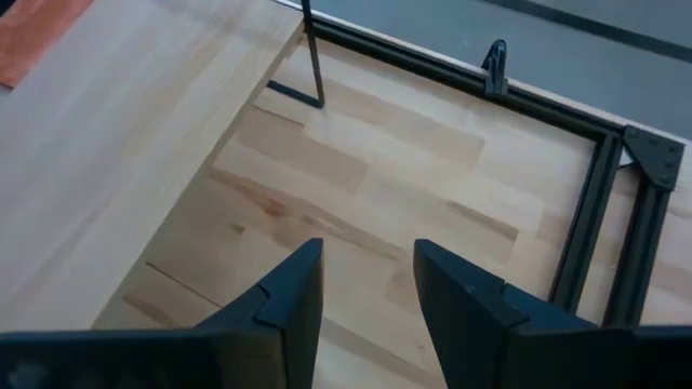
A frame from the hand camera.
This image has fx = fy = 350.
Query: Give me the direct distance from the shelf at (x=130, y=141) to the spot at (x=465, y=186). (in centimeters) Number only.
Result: 33.7
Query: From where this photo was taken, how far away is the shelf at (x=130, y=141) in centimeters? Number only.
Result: 28.1
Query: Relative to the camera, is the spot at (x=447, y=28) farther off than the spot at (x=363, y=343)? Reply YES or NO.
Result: YES.
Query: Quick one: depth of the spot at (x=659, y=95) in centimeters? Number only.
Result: 131.0
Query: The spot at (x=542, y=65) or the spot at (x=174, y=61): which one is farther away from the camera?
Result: spot at (x=542, y=65)
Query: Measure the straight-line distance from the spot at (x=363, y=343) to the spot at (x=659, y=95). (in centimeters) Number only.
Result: 159.3
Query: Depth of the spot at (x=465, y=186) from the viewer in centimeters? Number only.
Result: 40.5
